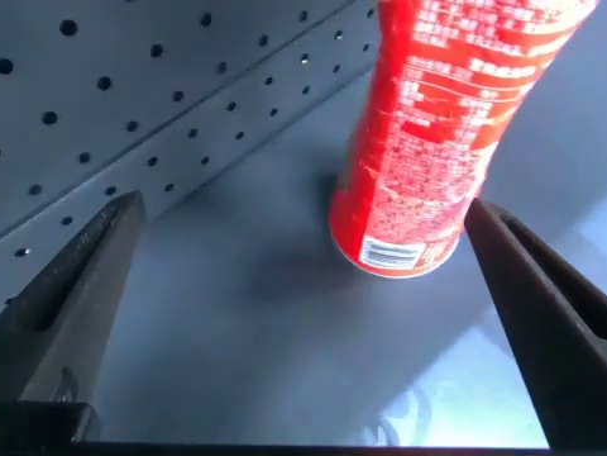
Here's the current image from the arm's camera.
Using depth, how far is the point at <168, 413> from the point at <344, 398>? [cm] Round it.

About 8 centimetres apart.

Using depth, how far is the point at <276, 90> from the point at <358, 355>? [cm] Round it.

About 14 centimetres apart.

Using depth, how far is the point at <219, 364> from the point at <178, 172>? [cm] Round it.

About 10 centimetres apart.

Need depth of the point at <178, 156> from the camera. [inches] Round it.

Close to 8 inches.

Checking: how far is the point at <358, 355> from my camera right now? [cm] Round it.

Depth: 20 centimetres.

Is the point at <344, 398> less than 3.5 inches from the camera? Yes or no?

no

